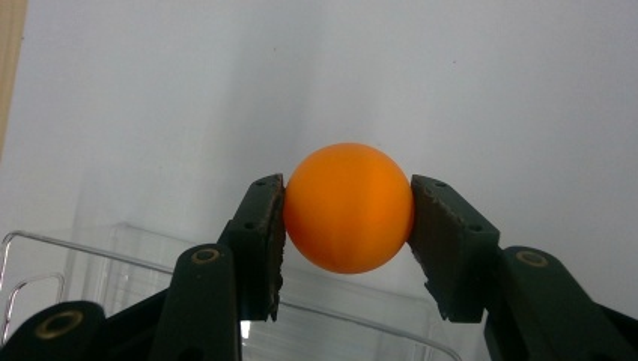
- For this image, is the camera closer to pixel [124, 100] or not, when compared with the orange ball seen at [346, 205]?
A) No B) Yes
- A
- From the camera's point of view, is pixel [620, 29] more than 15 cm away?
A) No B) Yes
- B
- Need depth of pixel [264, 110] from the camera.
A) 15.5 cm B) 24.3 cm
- B
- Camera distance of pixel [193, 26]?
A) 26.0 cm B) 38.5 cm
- A
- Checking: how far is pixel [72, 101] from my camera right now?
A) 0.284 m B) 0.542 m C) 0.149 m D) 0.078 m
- A
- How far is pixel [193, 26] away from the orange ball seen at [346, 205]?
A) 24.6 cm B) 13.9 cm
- A
